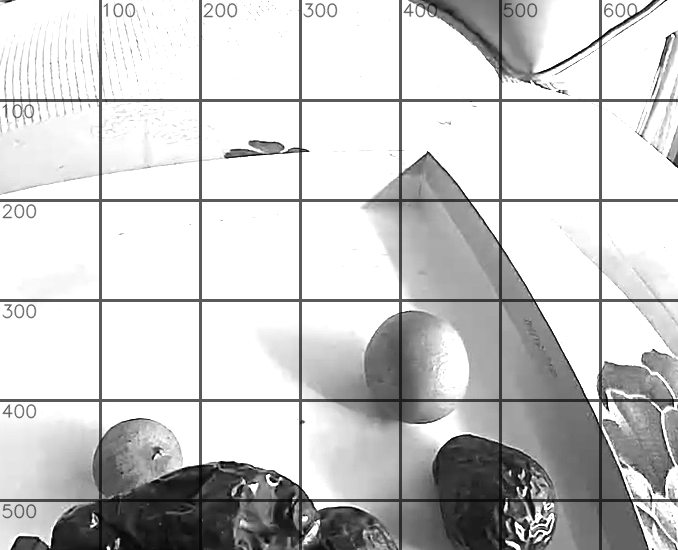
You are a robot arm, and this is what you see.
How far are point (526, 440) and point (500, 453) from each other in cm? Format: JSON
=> {"result_cm": 4.0}
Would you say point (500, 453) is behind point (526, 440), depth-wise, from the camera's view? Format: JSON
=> {"result": false}
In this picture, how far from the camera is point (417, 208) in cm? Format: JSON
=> {"result_cm": 27.6}
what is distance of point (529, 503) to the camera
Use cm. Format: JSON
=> {"result_cm": 13.8}
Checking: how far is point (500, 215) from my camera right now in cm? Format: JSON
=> {"result_cm": 28.7}
